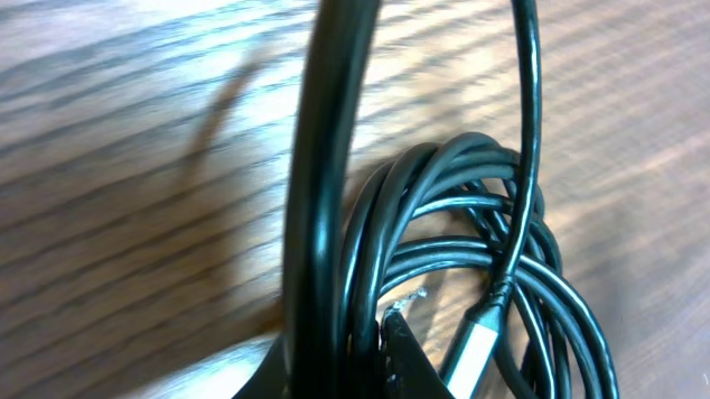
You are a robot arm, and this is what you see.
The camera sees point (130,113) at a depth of 84 mm.
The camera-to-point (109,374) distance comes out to 87 mm.
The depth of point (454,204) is 109 mm.
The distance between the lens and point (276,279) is 102 mm.
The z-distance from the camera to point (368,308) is 80 mm.
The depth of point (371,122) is 110 mm.
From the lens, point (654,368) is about 187 mm away.
